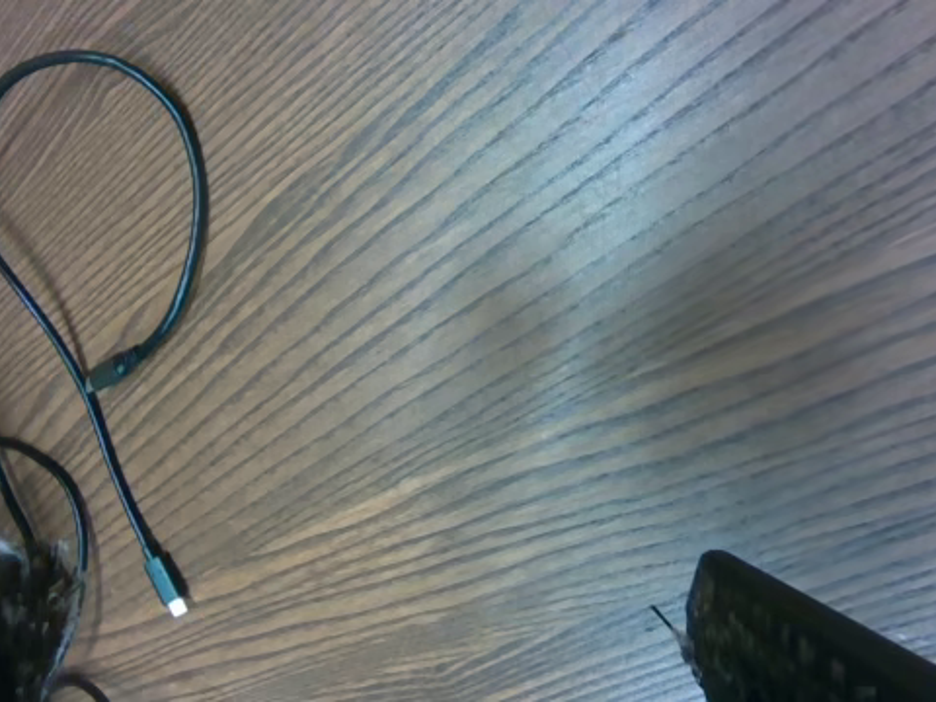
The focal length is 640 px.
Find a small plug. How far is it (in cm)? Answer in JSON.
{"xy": [160, 566], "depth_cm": 30.1}
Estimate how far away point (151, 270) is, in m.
0.275
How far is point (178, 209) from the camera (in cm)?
26.3
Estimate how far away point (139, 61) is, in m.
0.257
